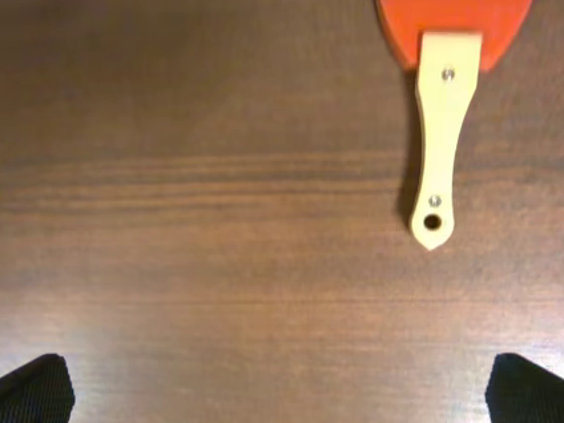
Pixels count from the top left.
distance from camera to the surface at (478, 71) ... 259mm
camera range to the scraper at (443, 128) ... 263mm
sensor-to-surface at (374, 21) distance ... 285mm
camera range to the surface at (123, 291) ... 317mm
